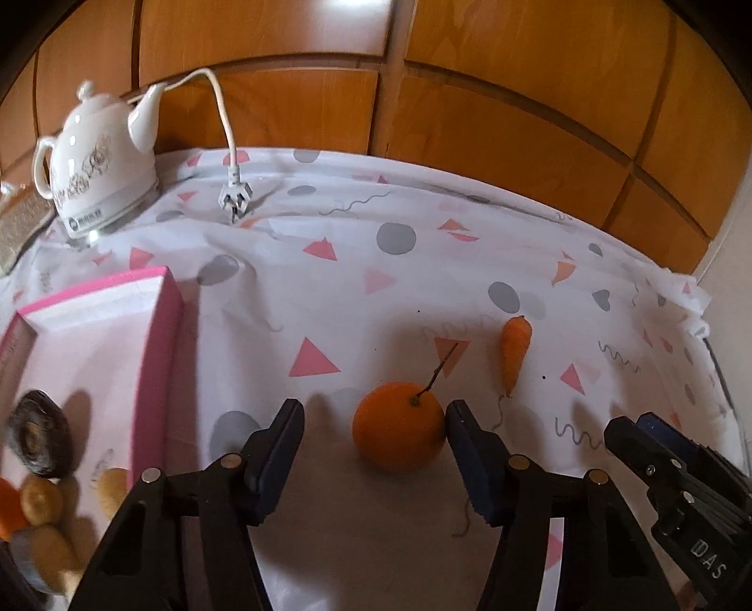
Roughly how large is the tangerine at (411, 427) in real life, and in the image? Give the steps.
Physical size: about 3.7 cm
Edge pixels: (352, 427), (444, 427)
Size in pixels = 444 - 352 = 92 px
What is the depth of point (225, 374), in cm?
12.7
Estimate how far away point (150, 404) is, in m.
0.097
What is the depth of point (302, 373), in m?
0.148
